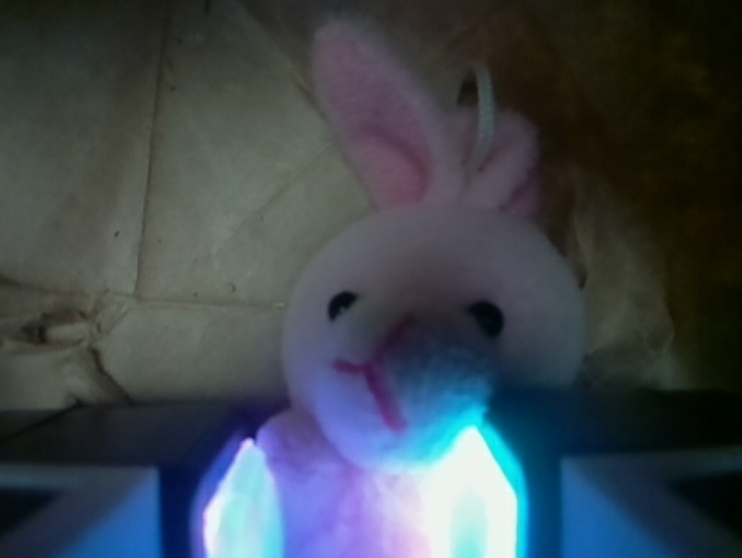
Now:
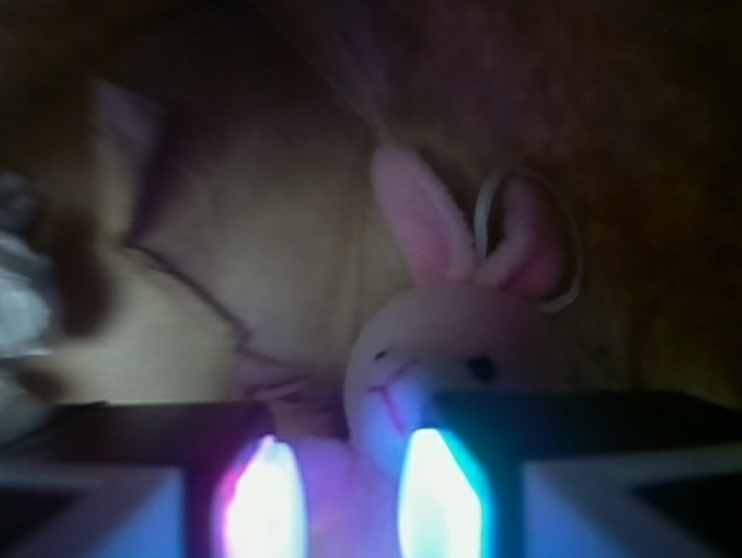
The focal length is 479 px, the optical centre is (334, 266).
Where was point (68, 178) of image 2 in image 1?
out of view
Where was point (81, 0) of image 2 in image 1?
out of view
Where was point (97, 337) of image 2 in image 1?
out of view
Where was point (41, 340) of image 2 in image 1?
moved
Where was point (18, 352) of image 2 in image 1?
out of view
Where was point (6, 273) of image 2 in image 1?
out of view
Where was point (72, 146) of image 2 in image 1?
out of view
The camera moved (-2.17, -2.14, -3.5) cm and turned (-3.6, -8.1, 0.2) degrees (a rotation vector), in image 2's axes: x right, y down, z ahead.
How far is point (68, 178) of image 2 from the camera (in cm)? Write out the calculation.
Match in image 1: out of view, so can't triangulate
Estimated depth ≈ 10.3 cm
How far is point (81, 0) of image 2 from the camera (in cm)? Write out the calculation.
Match in image 1: out of view, so can't triangulate
Estimated depth ≈ 9.6 cm
